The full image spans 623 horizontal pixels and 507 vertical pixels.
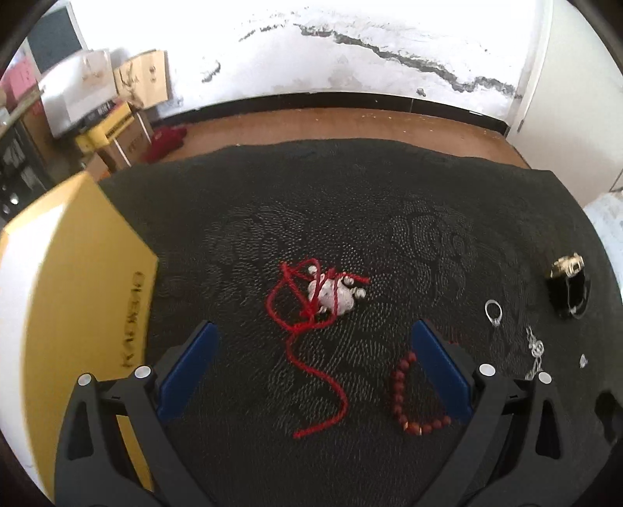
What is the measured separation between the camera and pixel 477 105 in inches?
41.88

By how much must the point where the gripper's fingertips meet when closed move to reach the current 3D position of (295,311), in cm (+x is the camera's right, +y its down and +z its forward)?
(-1.1, 0.6, 2.9)

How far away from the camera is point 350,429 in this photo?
4.58 inches

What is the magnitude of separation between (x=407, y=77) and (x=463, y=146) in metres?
0.512

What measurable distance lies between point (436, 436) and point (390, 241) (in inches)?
6.12

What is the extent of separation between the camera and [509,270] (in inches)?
6.65

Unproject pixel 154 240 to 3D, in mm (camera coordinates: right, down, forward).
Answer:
(-154, -11, 197)

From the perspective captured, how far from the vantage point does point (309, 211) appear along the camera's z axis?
0.680 feet

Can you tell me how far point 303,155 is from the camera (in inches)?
9.94

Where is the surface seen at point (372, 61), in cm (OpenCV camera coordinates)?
(32.6, -103.8, 96.0)

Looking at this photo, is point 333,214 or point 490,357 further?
point 333,214

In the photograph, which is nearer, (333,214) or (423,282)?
(423,282)

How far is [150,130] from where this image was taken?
3.351 ft

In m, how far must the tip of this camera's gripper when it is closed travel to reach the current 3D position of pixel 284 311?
0.036

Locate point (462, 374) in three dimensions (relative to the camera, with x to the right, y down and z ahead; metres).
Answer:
(0.051, 0.042, 0.062)

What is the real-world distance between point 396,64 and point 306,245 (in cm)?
137.6

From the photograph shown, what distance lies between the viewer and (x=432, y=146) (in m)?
1.023

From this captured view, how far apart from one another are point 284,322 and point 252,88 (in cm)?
140.2

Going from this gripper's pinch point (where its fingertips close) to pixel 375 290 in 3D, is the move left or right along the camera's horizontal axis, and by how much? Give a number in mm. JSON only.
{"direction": "right", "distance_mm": 46}

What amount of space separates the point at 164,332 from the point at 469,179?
1.138 feet

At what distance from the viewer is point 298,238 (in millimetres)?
192

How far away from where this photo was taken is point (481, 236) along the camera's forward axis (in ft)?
0.621

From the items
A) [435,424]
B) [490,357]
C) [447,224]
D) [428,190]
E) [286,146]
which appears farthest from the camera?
[286,146]

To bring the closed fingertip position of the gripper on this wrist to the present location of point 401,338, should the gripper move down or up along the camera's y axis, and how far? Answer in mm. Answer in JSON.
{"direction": "down", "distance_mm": 24}

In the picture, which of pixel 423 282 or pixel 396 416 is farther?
pixel 423 282

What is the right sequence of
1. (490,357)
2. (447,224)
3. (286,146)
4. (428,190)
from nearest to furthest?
1. (490,357)
2. (447,224)
3. (428,190)
4. (286,146)

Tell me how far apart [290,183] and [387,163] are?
0.361ft
